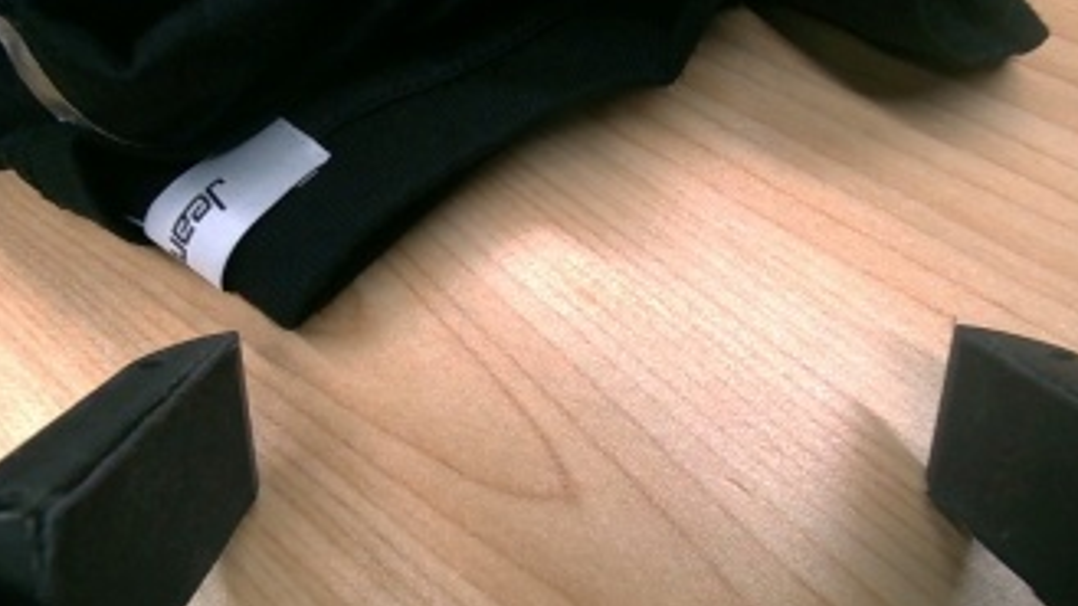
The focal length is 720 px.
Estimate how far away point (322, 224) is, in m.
0.100
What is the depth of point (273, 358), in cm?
10.5
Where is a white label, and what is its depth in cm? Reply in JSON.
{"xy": [231, 198], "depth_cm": 9.9}
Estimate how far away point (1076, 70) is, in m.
0.132
